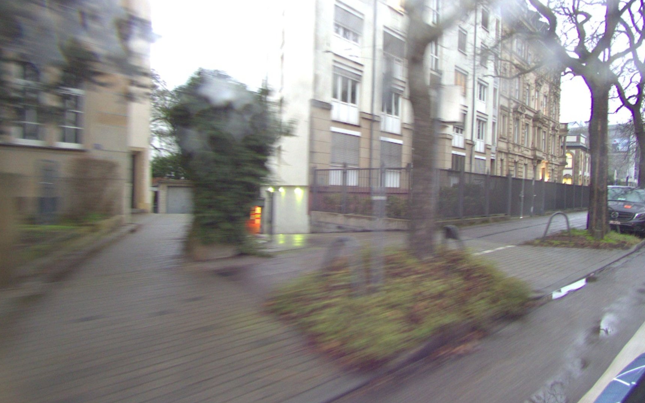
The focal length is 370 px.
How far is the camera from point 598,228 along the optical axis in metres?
11.1

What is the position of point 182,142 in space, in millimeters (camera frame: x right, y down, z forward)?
(-2293, -938, 6121)

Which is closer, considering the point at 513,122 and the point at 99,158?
the point at 99,158

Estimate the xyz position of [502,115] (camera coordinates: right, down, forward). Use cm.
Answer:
(1534, -701, 3153)

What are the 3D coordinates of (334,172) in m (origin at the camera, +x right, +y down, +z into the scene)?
(0.57, -1.30, 17.63)

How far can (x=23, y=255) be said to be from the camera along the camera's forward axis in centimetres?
502

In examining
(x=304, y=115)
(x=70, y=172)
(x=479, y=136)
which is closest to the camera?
(x=70, y=172)

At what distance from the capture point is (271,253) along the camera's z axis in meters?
7.24

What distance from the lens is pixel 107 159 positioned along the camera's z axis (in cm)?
1017

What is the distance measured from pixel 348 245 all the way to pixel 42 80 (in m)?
6.41

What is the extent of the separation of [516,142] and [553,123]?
11834mm

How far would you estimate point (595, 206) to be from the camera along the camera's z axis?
38.7 feet

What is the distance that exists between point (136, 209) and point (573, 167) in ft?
188

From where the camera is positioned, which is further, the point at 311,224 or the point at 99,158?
the point at 311,224

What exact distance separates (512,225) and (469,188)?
6.87ft

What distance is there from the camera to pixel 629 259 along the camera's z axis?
8698 millimetres

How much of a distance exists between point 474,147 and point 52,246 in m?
27.1

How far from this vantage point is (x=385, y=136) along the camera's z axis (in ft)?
13.6

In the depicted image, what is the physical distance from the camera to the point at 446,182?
514 inches

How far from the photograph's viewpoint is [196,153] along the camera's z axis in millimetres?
6108

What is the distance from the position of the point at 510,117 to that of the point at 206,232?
3313 centimetres

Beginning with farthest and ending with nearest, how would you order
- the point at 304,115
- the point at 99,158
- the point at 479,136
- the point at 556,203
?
the point at 479,136 → the point at 556,203 → the point at 304,115 → the point at 99,158

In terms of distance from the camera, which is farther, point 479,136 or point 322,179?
point 479,136
